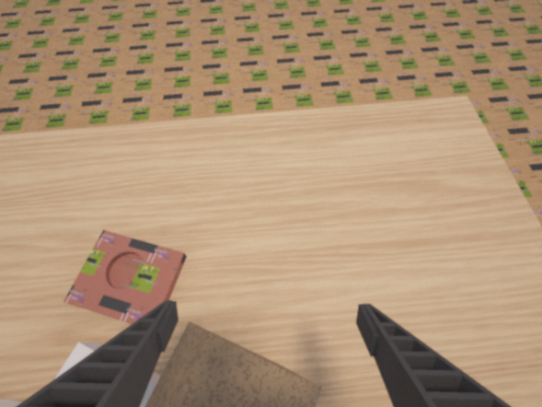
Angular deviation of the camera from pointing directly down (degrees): 28°
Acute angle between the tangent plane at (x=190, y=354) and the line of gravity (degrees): 30°
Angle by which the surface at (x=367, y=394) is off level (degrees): 0°
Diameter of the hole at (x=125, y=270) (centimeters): 3.5 cm
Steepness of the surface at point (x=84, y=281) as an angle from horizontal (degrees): 0°
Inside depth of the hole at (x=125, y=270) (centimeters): 0.7 cm
